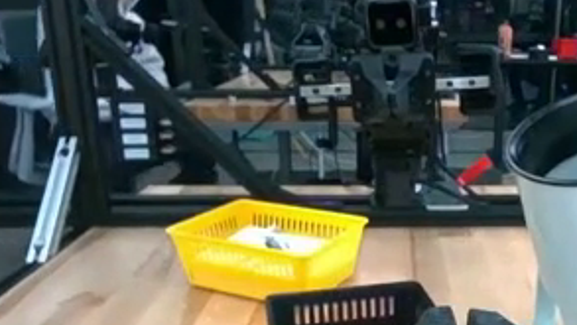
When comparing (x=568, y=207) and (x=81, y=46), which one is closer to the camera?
(x=568, y=207)

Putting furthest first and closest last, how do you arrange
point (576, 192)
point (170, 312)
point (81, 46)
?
point (81, 46), point (170, 312), point (576, 192)

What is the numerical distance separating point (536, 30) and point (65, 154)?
345.5 centimetres

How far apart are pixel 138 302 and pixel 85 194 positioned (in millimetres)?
240

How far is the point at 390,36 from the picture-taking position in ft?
1.91

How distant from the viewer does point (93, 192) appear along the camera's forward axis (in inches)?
30.92

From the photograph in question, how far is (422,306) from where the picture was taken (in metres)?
0.44

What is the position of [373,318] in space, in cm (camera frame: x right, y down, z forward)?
(6.2, 11.3, 45.8)

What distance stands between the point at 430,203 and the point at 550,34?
3269 millimetres

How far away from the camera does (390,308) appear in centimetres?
45.9

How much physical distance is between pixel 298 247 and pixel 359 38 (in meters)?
0.20

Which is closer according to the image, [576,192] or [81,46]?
[576,192]

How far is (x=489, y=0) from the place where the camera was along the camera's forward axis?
3701 millimetres

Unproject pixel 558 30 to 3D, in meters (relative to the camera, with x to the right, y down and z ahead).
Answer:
(1.561, -0.775, 3.599)

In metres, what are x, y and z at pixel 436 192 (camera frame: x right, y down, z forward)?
(0.181, 0.035, 0.771)

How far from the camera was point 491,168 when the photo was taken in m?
0.79

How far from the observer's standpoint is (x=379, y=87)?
557 mm

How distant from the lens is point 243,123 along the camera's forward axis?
1616 millimetres

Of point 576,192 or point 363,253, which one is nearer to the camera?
point 576,192

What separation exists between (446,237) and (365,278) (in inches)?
5.73

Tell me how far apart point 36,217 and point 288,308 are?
0.45 m

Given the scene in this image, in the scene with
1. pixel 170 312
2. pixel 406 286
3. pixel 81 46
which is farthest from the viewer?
pixel 81 46

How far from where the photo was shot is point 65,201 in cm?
74.2
